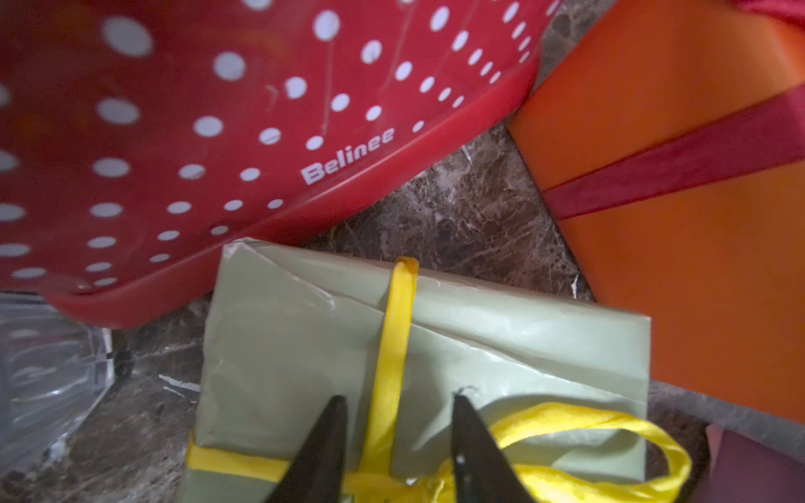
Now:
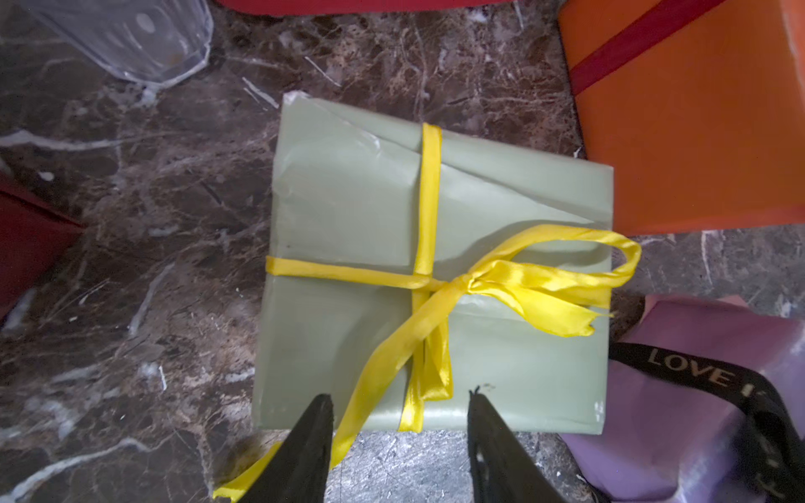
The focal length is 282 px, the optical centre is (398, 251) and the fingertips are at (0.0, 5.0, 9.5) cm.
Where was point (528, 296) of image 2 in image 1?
out of view
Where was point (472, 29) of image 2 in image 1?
[411, 191]
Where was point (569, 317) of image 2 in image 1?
out of view
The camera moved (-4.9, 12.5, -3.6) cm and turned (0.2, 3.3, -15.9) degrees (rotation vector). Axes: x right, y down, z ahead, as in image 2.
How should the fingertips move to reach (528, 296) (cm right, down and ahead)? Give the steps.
Same point in image 1: out of view, so can't triangulate
Estimated depth ≈ 12.5 cm
Right of the camera = (x - centre x) × depth / focal length = (528 - 398) × 12.5 / 282 = 5.8 cm
Down from the camera = (y - centre y) × depth / focal length = (296 - 251) × 12.5 / 282 = 2.0 cm
Offset = (right, down, depth) - fingertips = (5.8, 2.0, 12.5) - (0.0, 5.0, 9.5) = (5.8, -3.0, 3.0) cm
Would closing now pinch that exact spot? no
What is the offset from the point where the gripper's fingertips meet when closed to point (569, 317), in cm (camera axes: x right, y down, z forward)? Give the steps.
Same point in image 1: out of view, so can't triangulate
Estimated depth ≈ 13.1 cm
Right of the camera ≈ 7.9 cm
Down from the camera ≈ 2.9 cm
Offset = (right, down, depth) - fingertips = (7.9, 2.9, 13.1) - (0.0, 5.0, 9.5) = (7.9, -2.1, 3.6) cm
Would closing now pinch that exact spot? no
